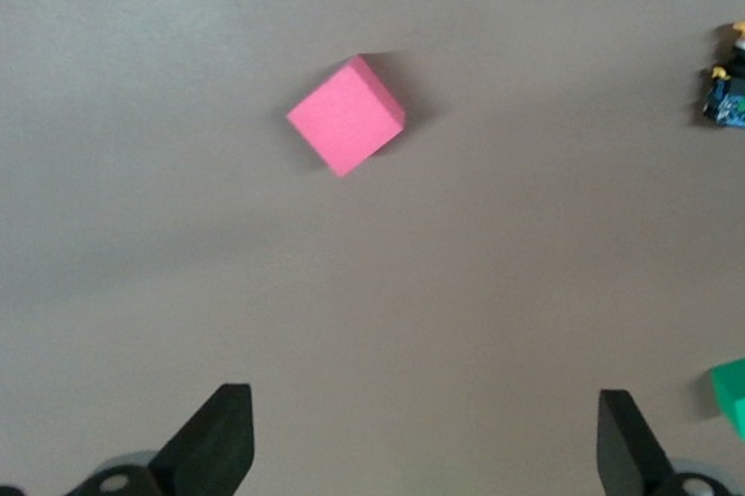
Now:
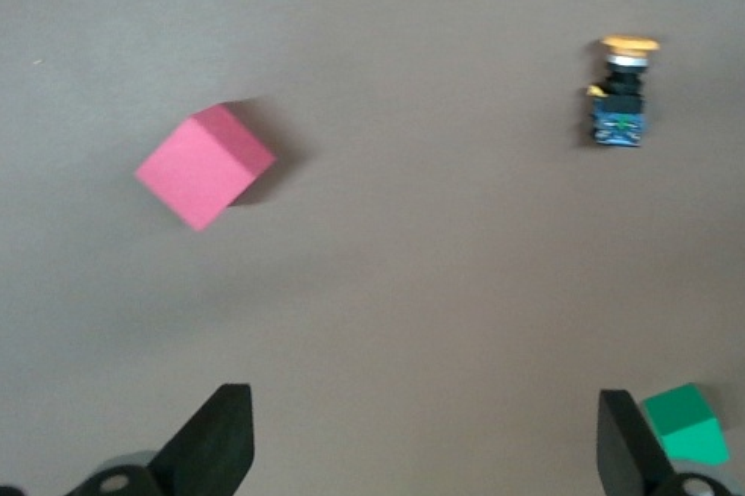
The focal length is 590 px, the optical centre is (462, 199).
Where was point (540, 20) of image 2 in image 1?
[675, 0]
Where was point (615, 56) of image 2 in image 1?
[743, 41]
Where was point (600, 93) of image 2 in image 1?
[723, 75]
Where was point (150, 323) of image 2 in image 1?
[260, 264]
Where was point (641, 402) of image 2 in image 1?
[709, 370]
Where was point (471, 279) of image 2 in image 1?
[572, 243]
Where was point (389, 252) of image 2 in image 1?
[499, 212]
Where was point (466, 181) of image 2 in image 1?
[582, 149]
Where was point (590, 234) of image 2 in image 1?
[689, 209]
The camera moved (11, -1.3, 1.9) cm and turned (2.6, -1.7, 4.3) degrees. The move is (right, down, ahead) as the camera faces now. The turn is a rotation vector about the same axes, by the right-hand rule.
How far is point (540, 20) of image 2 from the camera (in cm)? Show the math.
Same point in image 1: (675, 0)
Lens distortion: small
Without the rotation = (675, 0) rotated by (-2.6, 1.7, -4.3) degrees = (677, 12)
Shift in x = 677 − 540 = 137 px
Pixels from centre = 677 − 462 = 215 px
Depth = (focal length × move right − pixels from centre × move ahead) ÷ shift = (590 × 11 − 215 × 1.9) ÷ 137 = (6490 − 408.5) ÷ 137 = 6081.5 ÷ 137 = 44.4 cm
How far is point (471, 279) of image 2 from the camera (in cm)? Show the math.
Same point in image 1: (572, 243)
Lens distortion: small
Without the rotation = (572, 243) rotated by (-2.6, 1.7, -4.3) degrees = (595, 261)
Shift in x = 595 − 471 = 124 px
Pixels from centre = 595 − 462 = 133 px
Depth = (focal length × move right − pixels from centre × move ahead) ÷ shift = (590 × 11 − 133 × 1.9) ÷ 124 = (6490 − 252.7) ÷ 124 = 6237.3 ÷ 124 = 50.3 cm
